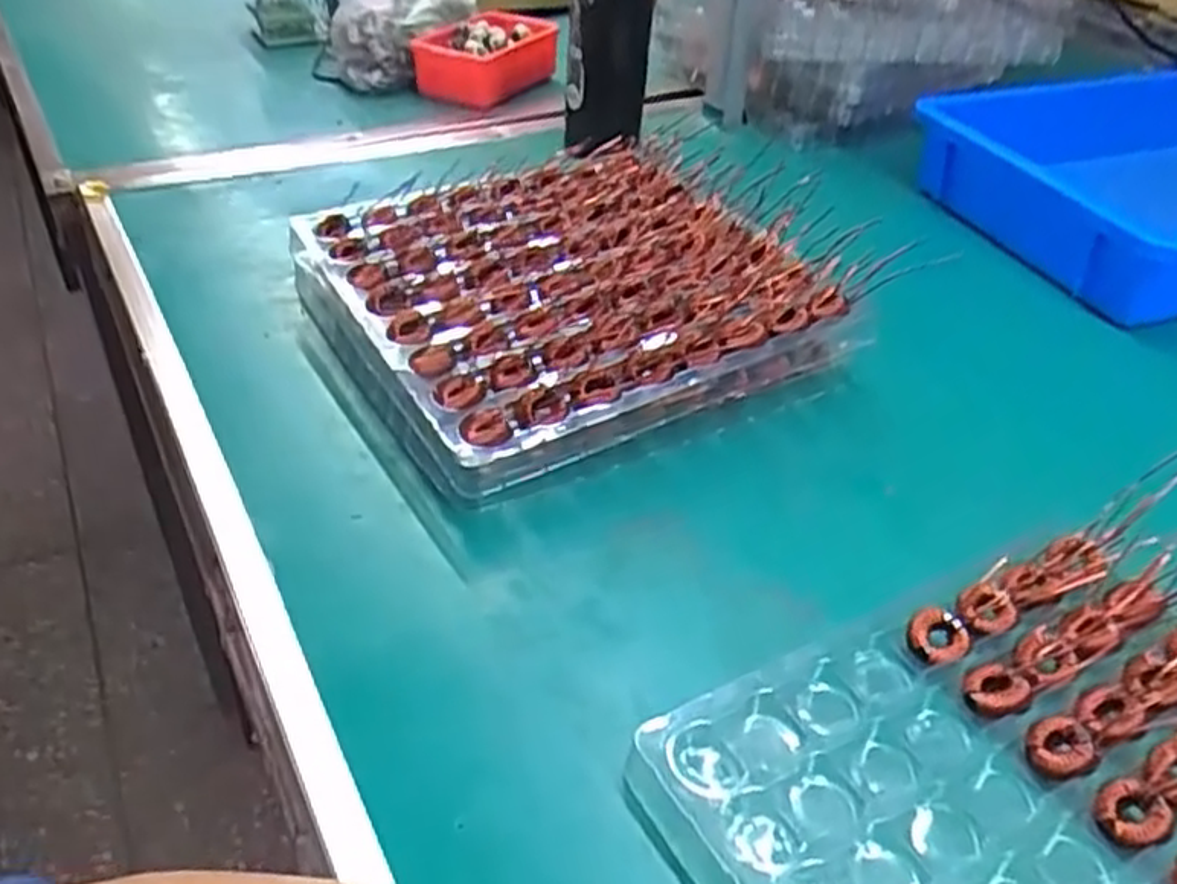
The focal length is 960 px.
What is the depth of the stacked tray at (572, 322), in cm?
63.9
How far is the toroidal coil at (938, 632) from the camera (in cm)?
44.6
